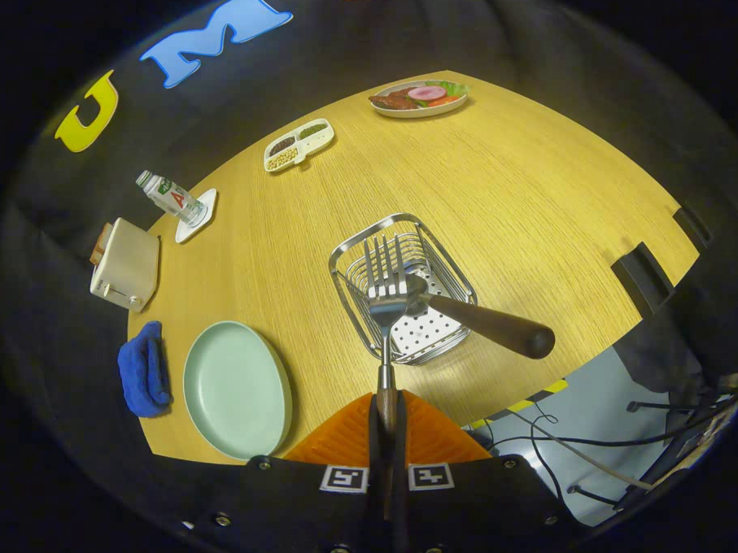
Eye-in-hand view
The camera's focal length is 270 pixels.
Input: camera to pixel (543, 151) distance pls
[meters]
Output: 0.288 m
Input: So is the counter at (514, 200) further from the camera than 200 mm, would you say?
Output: Yes
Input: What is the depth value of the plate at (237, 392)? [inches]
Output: 10.7 in
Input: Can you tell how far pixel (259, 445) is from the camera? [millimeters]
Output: 227 mm
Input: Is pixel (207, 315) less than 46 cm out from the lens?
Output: Yes
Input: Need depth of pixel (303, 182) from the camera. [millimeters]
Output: 428 mm
